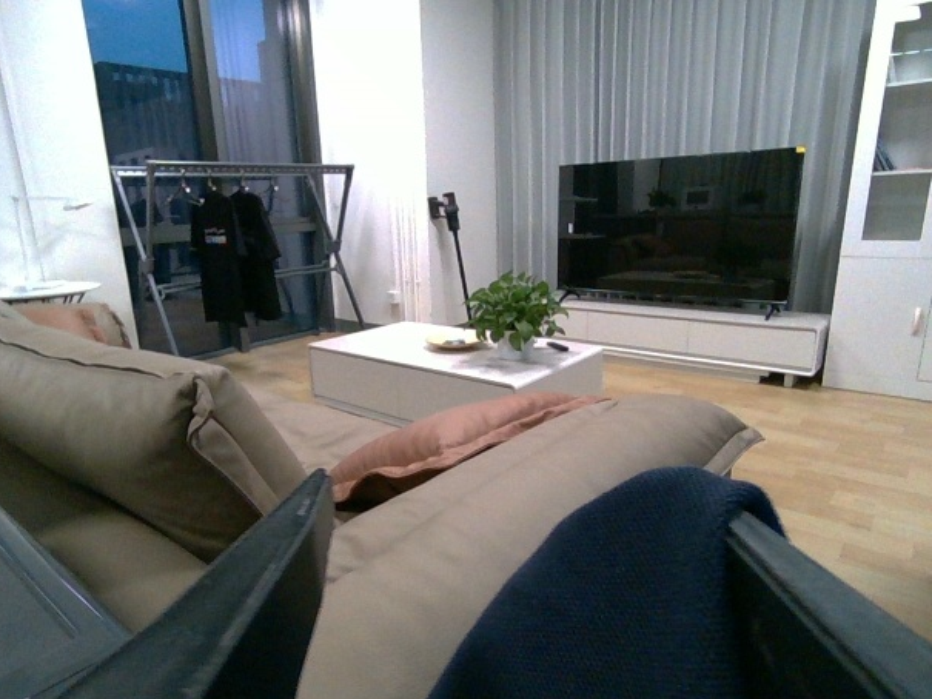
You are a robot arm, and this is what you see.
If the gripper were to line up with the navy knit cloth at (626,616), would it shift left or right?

right

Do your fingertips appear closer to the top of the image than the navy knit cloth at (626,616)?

yes

